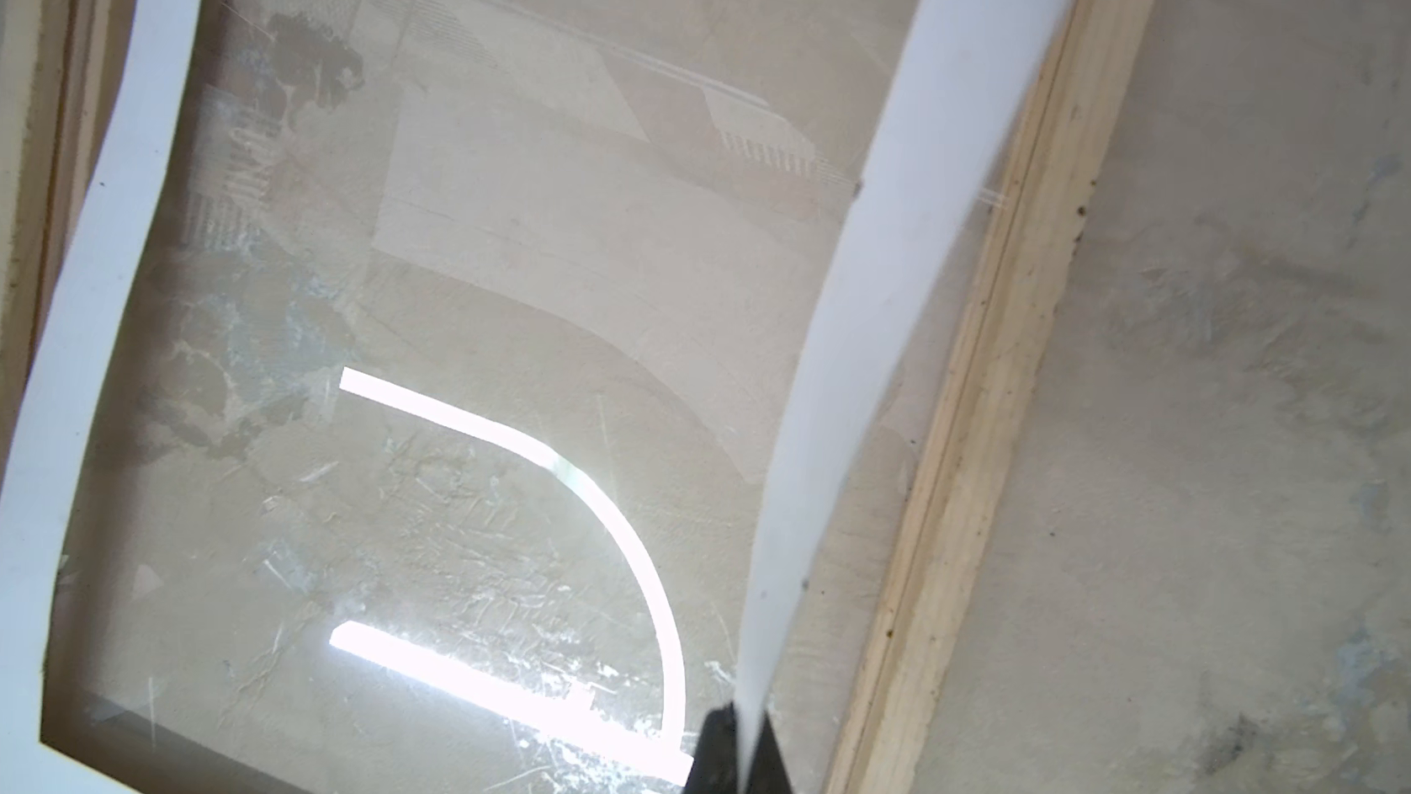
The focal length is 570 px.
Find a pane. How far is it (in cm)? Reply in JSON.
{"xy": [521, 147], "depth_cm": 18.4}
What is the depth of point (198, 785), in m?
0.216
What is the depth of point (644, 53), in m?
0.177
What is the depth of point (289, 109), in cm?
19.2
